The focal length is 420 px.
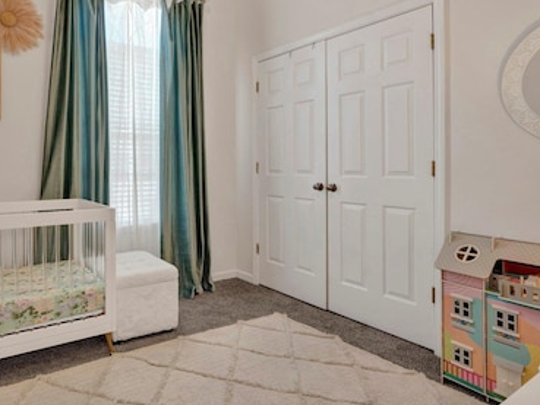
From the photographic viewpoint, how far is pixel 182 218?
3.26m

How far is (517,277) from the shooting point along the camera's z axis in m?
2.11

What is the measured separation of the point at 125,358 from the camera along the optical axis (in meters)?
2.16

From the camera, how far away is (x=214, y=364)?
2172mm

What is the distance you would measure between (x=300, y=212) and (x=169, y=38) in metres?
1.69

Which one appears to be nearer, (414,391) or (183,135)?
(414,391)

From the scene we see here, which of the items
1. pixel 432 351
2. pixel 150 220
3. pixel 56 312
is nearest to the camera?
pixel 56 312

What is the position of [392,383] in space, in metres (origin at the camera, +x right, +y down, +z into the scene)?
(0.54, 0.82, 2.11)

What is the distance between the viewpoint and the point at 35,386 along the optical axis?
6.01ft

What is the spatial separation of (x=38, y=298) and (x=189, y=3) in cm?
249

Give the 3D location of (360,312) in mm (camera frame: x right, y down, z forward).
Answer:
(552, 692, 2874)

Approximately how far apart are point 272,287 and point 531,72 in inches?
88.7

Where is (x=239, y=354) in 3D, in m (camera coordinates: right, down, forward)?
(-0.18, 0.81, 2.31)

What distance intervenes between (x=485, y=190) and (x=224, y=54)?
2.30m

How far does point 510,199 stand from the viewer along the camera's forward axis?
2176 mm

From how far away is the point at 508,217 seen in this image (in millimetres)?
2186

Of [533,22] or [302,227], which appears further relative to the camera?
[302,227]

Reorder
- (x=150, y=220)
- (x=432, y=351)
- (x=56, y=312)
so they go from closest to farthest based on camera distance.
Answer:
(x=56, y=312), (x=432, y=351), (x=150, y=220)

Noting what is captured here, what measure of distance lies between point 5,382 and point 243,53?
115 inches

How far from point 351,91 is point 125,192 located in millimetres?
1759

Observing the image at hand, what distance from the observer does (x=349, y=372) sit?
2190mm

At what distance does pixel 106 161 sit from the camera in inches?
109

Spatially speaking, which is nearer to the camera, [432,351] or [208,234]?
[432,351]
